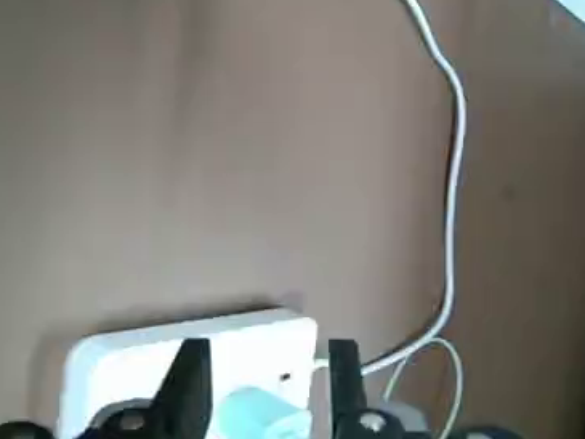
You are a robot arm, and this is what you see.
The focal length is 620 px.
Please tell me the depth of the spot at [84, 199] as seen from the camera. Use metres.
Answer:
about 0.341m
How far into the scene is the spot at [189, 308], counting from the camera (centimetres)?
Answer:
about 41.2cm
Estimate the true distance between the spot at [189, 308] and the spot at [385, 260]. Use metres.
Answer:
about 0.229m
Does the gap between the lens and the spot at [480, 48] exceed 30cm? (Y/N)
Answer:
Y
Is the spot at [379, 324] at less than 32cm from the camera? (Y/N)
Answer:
N
